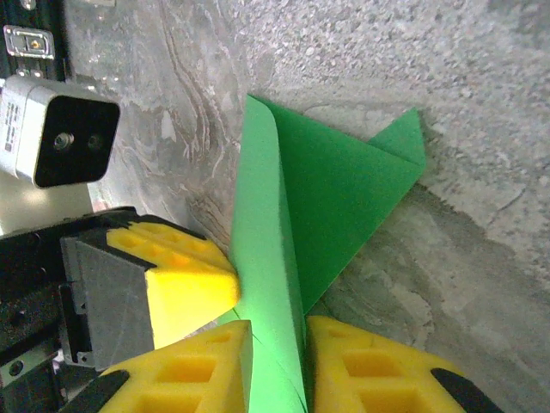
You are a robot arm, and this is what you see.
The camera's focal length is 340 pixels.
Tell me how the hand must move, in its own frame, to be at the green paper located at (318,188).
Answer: 1.2cm right, 3.2cm up, 2.9cm forward
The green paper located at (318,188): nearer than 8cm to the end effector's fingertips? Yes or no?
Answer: yes
